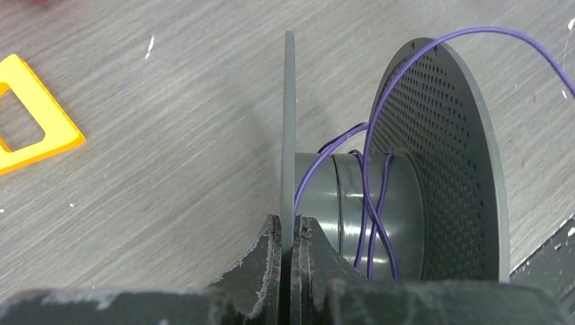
1. In this image, is pixel x=567, y=175 over 80 cm away from the camera?
no
2. In this image, is pixel x=550, y=70 over 90 cm away from the camera?
no
3. In this image, is pixel x=458, y=239 over 8 cm away from the camera?
yes
4. In this image, is pixel x=390, y=22 over 50 cm away from the camera?
no
5. In this image, is pixel x=159, y=109 over 20 cm away from the camera?
yes
6. In this image, is pixel x=187, y=30 over 20 cm away from the camera?
yes
7. How far apart are pixel x=169, y=177 and pixel x=159, y=109 in real space, point to point?
Somewhere around 6.4 cm.
